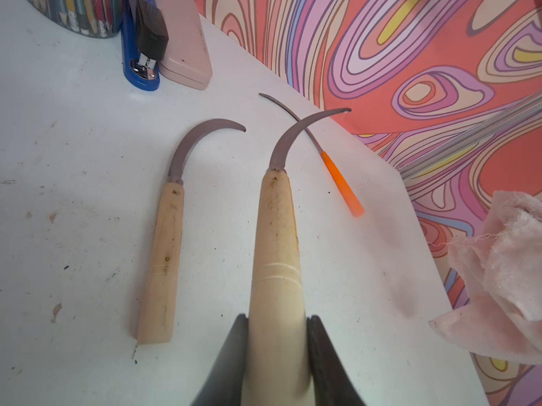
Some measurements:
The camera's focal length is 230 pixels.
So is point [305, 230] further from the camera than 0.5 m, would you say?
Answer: no
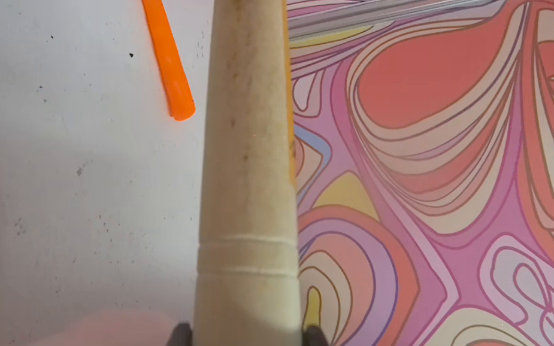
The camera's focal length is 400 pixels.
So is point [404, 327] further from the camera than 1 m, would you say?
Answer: no
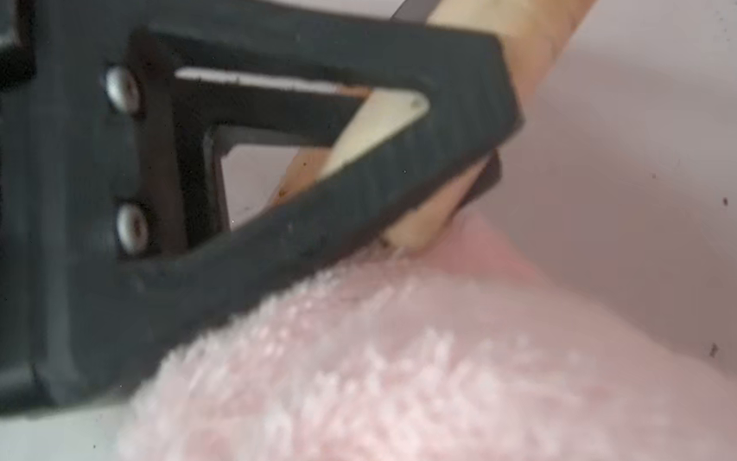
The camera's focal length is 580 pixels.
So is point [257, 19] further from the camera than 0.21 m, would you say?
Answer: no
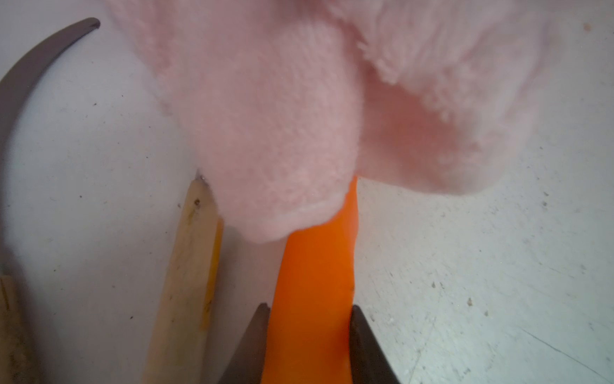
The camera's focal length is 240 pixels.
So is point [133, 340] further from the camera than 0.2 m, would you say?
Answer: no
